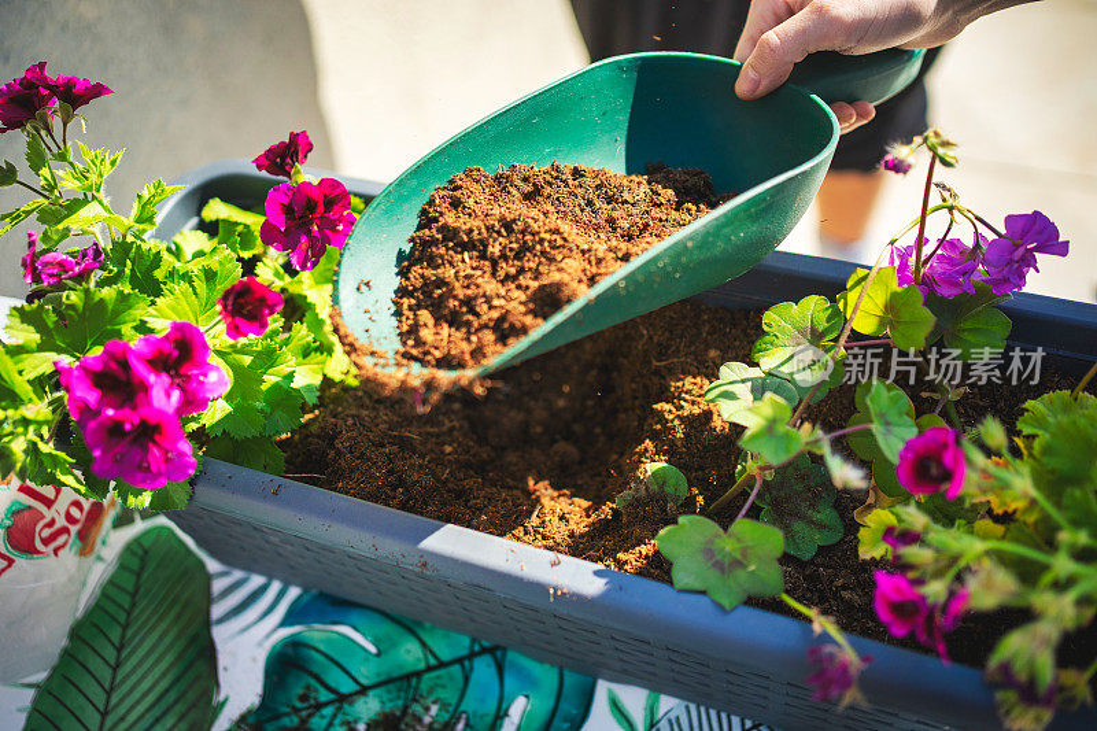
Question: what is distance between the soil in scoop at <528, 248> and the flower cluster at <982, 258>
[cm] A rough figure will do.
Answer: The distance of the soil in scoop at <528, 248> from the flower cluster at <982, 258> is about 19 cm.

